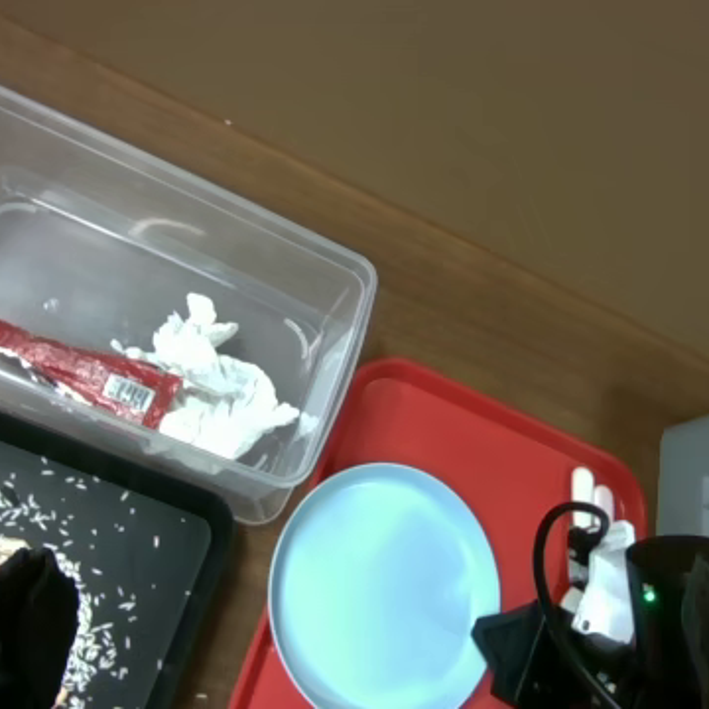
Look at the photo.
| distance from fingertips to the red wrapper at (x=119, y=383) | 39.2cm |
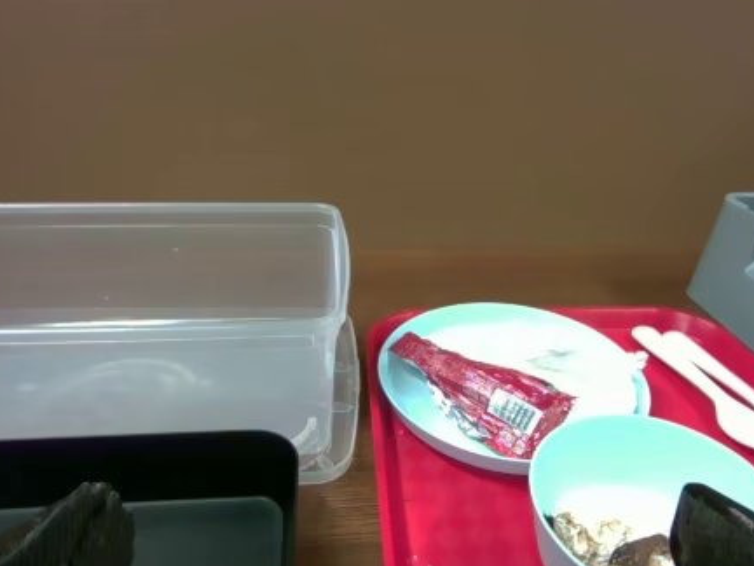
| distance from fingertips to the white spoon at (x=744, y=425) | 35.8cm |
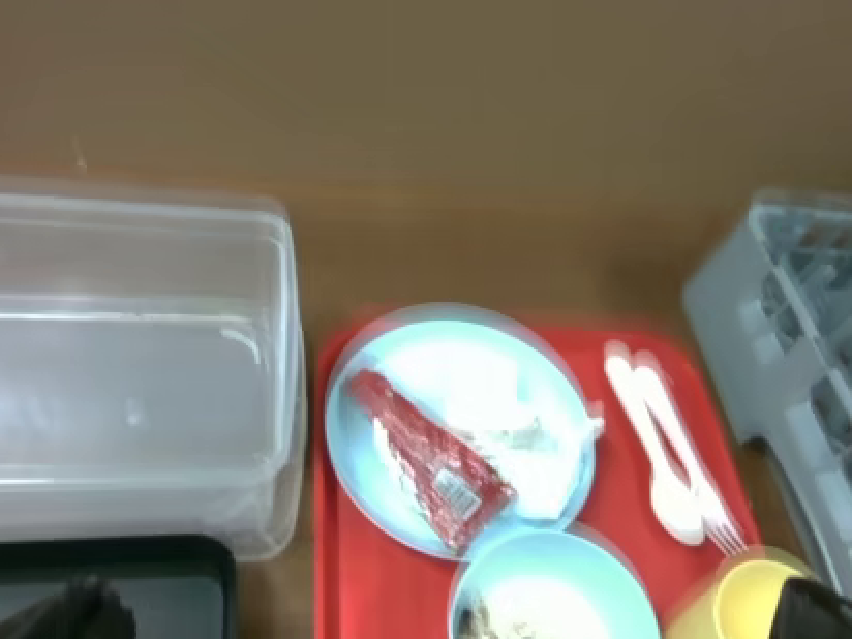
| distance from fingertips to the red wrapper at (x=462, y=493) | 32.6cm |
